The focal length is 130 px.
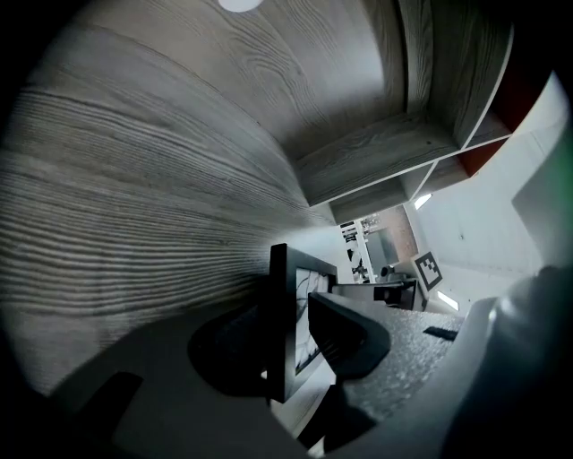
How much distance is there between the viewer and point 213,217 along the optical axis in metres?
0.084

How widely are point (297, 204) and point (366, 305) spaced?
0.563 ft

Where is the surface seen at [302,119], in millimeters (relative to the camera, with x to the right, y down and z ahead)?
(25, -185, 190)

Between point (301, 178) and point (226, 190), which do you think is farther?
point (301, 178)

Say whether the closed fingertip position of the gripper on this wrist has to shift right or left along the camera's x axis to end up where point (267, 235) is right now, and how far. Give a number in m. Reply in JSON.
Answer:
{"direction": "left", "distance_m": 0.027}

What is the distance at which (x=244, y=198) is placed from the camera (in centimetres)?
11.6

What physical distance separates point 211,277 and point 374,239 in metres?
2.502

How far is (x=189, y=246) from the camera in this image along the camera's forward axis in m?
0.066

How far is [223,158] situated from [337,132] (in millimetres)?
231

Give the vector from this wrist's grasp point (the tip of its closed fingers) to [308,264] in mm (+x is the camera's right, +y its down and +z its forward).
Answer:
(10, -23, 5)

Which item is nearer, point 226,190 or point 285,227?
point 226,190

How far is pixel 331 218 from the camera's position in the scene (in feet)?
1.398

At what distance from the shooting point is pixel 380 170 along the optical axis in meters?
0.195

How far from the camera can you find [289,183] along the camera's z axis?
212 millimetres

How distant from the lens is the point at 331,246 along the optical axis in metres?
0.319

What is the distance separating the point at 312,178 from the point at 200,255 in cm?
24.5

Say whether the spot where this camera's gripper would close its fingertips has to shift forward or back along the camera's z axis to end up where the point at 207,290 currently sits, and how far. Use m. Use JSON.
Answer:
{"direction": "back", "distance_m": 0.043}

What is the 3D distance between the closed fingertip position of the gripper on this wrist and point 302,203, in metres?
0.160

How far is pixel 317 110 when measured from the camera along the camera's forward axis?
0.176 m

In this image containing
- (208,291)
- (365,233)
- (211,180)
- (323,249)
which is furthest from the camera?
(365,233)

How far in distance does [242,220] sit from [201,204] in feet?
0.113

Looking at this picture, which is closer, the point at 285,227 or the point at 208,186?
the point at 208,186

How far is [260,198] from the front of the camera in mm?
136

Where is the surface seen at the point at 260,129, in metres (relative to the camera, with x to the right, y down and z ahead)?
(-0.042, -0.158, 0.183)

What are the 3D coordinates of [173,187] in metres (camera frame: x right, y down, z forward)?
(-0.067, -0.025, 0.064)

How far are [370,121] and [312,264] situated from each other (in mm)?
286

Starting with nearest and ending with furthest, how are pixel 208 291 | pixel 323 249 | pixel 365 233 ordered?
pixel 208 291, pixel 323 249, pixel 365 233
